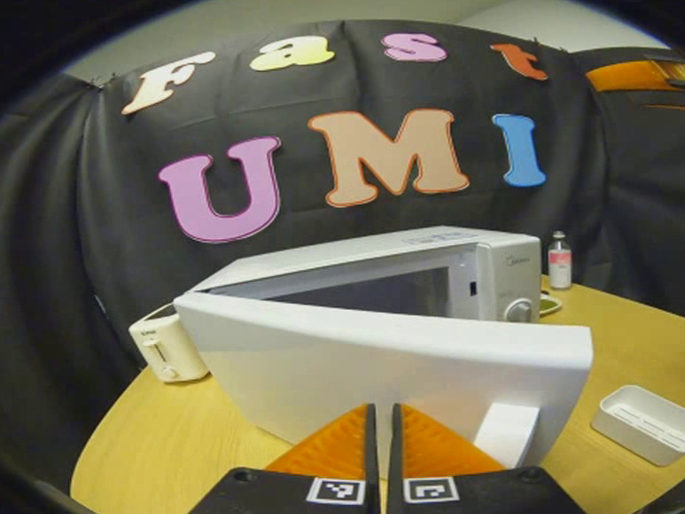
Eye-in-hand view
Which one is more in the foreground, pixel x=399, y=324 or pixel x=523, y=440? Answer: Pixel x=523, y=440.
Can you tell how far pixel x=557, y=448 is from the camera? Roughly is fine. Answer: About 0.20 m.
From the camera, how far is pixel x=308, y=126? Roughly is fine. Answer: About 0.69 m.
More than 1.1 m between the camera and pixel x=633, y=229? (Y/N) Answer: N.
